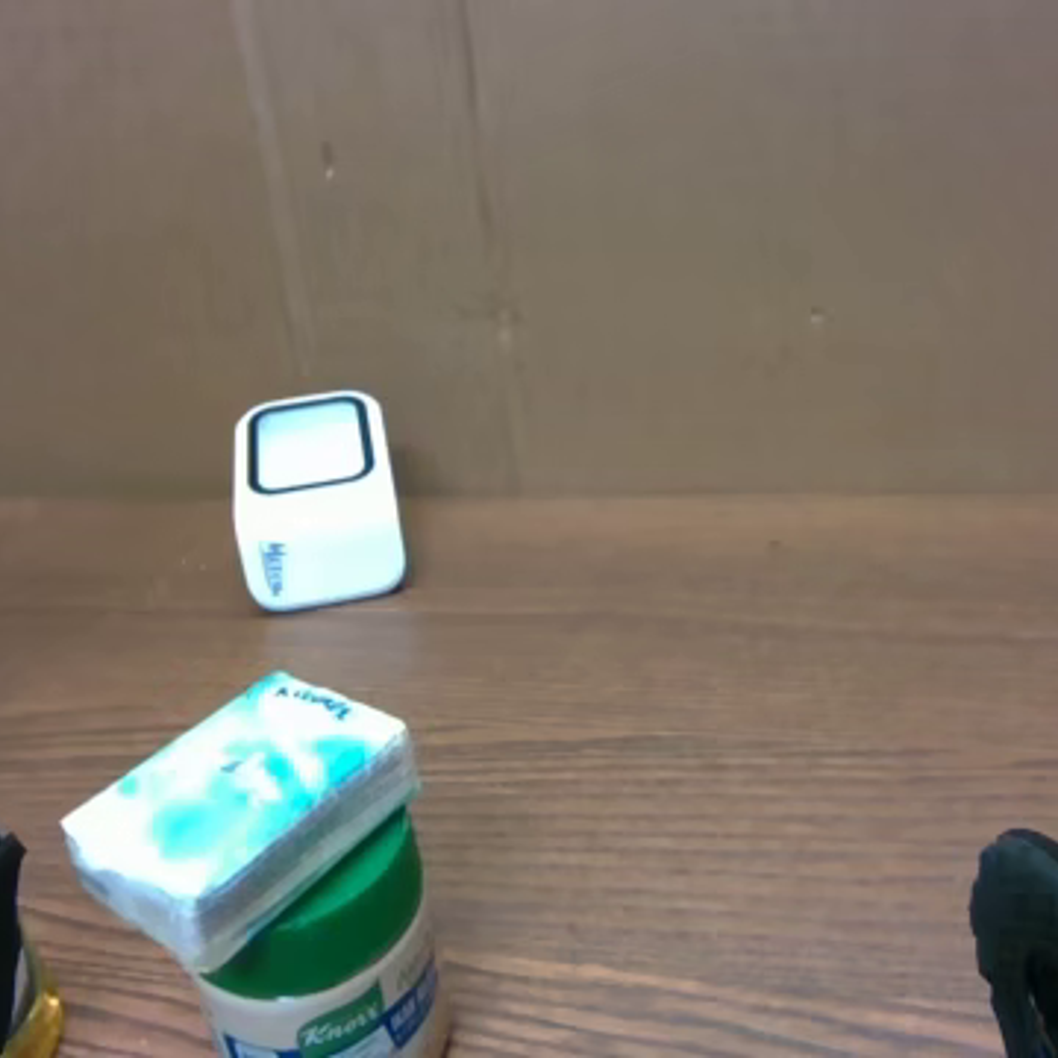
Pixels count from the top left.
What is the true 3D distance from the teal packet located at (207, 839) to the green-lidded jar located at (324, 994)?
0.053 m.
